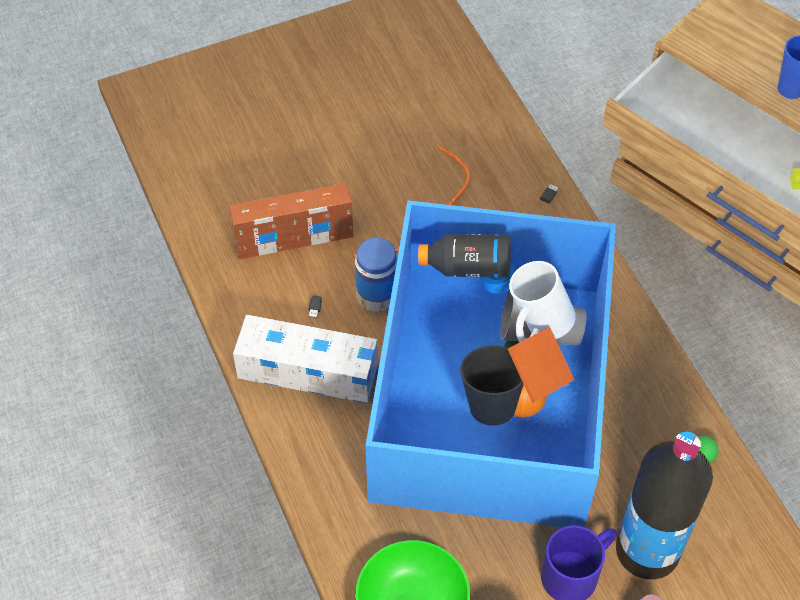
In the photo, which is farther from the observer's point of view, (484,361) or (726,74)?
(726,74)

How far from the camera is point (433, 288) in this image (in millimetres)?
2147

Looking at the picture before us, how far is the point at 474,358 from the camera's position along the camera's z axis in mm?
1927

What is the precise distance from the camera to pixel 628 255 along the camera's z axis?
2990 millimetres

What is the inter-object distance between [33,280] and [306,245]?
984 mm

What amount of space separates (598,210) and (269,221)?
1.131 m

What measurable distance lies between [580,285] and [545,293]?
16.9cm

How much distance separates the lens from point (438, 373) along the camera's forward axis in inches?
81.28

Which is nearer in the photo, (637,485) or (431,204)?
(637,485)

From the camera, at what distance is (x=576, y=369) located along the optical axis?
6.788ft

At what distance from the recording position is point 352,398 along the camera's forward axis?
2.037 metres

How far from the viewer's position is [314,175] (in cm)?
227.0

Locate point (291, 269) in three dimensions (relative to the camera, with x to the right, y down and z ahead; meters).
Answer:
(-0.167, -0.047, 2.169)

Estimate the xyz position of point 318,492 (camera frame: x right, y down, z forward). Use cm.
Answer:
(-11.4, 26.8, 196.2)

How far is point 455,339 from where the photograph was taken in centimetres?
209.7

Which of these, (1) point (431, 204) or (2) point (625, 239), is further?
(2) point (625, 239)

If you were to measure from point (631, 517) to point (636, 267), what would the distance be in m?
1.239
